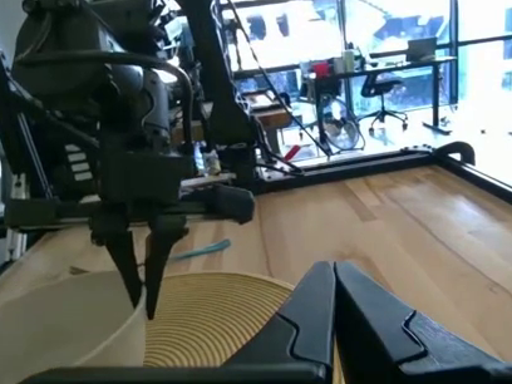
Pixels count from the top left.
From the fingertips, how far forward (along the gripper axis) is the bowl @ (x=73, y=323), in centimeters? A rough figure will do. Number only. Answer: 21
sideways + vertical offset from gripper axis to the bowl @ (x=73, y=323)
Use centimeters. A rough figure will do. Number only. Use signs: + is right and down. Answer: [-22, 17]
